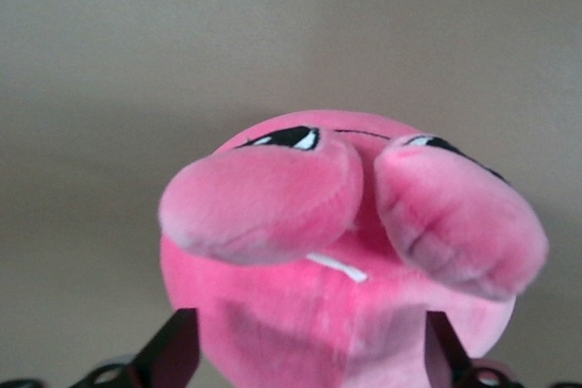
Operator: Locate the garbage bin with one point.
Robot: no garbage bin in view
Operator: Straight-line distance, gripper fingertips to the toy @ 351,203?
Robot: 2.9 inches
